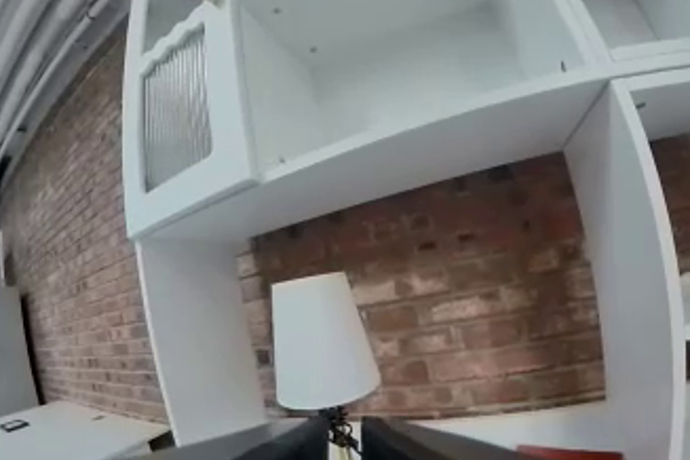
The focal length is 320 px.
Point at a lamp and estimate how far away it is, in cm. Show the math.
Location: (323, 355)
Edges: (279, 399), (370, 393)
Size in the image = sqrt((370 - 279)**2 + (399 - 393)**2) = 91 px
Real size ~ 12.6 cm
Distance from the camera = focal length * real size / size in the image = 320 * 12.6 / 91 = 44.3 cm
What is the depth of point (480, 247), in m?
0.574
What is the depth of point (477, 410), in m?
0.574
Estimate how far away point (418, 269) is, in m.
0.623
